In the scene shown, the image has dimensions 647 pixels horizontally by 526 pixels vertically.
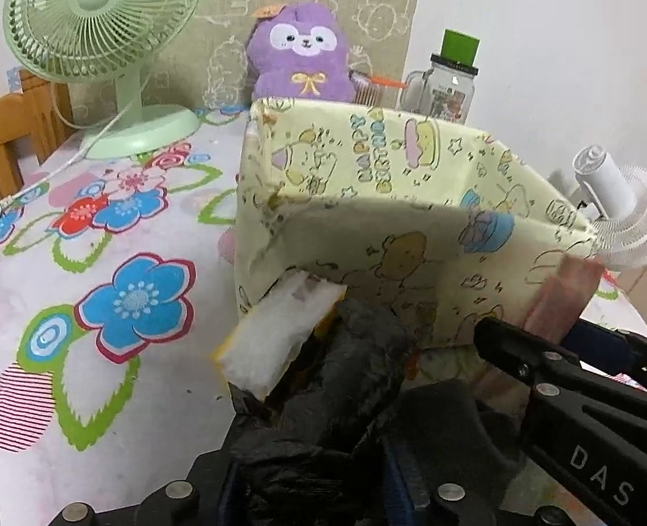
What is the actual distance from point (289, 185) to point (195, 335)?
13.9cm

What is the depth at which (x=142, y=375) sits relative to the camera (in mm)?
167

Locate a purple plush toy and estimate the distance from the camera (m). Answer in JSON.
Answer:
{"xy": [302, 55], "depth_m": 0.415}

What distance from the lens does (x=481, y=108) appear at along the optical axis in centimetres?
61.2

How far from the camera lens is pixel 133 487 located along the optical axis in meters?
0.121

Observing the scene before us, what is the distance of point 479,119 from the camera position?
0.630 metres

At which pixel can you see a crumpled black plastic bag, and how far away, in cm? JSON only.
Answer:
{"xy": [342, 384], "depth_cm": 9.4}

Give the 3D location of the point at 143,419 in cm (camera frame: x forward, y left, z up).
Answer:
(14.8, 9.1, -7.5)

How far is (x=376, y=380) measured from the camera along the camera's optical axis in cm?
9.7

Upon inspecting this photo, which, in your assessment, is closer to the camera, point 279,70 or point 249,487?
point 249,487

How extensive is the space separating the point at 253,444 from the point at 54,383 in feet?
0.505

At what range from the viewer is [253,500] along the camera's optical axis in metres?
0.075

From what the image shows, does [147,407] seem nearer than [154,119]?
Yes

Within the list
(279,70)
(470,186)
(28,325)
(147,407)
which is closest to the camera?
(147,407)

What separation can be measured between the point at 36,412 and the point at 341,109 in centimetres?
27.8

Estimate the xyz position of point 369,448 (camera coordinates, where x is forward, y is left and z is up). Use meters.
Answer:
(0.087, -0.013, -0.050)

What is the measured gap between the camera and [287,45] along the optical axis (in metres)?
0.413

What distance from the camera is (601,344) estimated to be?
0.121 metres

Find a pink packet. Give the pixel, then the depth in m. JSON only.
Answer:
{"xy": [561, 298], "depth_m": 0.124}

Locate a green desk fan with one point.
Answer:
[100, 21]

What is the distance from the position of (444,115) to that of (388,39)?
0.584 ft

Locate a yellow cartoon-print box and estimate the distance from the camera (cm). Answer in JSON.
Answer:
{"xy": [365, 205], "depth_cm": 12.7}
